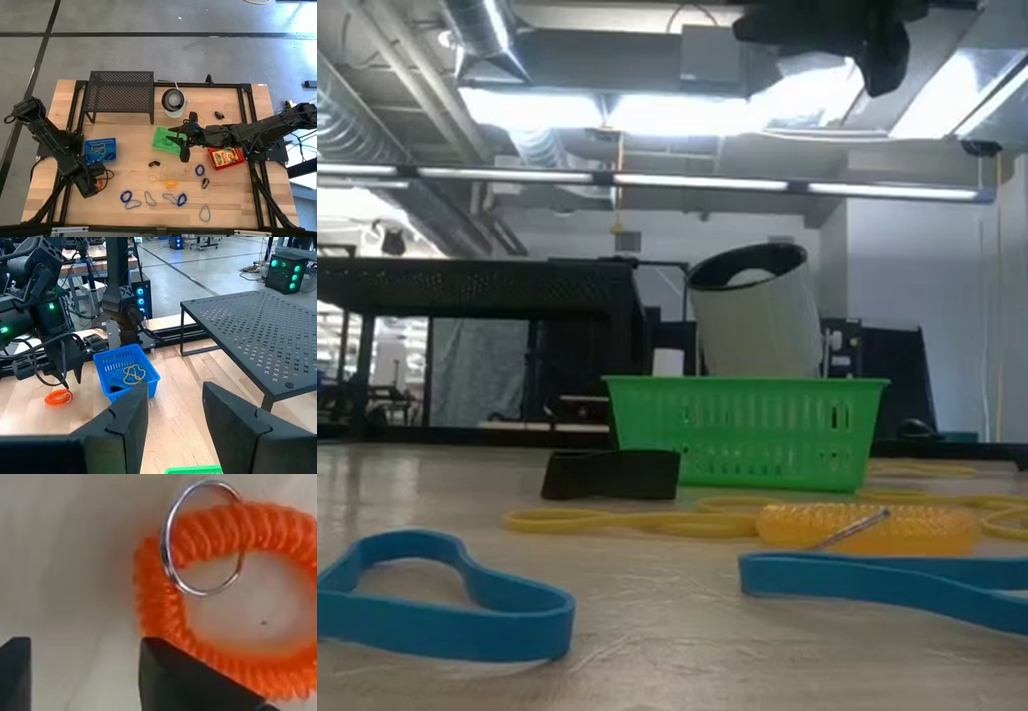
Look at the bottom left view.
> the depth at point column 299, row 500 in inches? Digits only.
4.7
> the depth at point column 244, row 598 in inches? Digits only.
4.9
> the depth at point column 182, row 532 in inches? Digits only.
4.4
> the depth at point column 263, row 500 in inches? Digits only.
4.6
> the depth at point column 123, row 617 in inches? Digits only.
4.7
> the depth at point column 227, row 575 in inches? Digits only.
4.8
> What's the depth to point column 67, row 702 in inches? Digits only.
4.8
